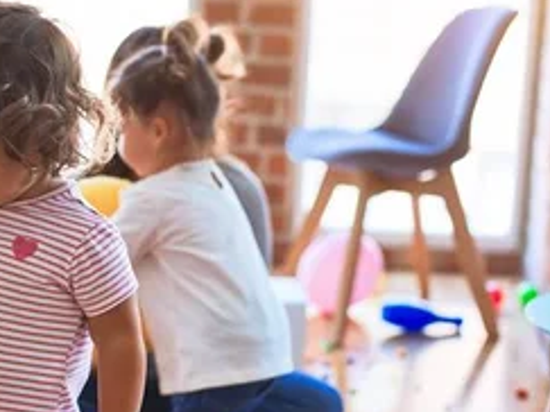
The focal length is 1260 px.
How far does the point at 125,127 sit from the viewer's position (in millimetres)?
1825

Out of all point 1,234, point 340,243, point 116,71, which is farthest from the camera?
point 340,243

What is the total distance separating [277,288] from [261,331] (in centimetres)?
80

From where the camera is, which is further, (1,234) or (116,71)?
(116,71)

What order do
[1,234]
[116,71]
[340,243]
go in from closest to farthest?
[1,234] → [116,71] → [340,243]

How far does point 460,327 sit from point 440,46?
77 cm

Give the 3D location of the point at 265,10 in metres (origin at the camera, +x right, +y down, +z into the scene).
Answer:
(-0.03, -0.59, 3.82)

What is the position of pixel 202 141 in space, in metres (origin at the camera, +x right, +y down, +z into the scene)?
(-0.10, -0.09, 1.83)

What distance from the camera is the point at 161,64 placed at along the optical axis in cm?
180

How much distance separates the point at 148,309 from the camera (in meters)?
1.82

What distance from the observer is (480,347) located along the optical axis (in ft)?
10.5

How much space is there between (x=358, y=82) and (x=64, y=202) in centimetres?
269

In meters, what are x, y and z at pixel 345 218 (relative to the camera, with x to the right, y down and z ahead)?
(0.23, 0.04, 4.03)

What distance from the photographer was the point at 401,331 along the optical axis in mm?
3311

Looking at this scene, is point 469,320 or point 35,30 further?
point 469,320

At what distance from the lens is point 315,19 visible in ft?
12.8

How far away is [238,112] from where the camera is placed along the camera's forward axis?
386 cm

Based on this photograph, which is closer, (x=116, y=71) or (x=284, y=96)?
(x=116, y=71)

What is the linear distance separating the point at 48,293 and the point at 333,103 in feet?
8.96

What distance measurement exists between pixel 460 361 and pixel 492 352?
4.9 inches

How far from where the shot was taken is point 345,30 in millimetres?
3925

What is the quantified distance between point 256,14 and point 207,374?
2.19 metres

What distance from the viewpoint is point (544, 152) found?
3606 millimetres
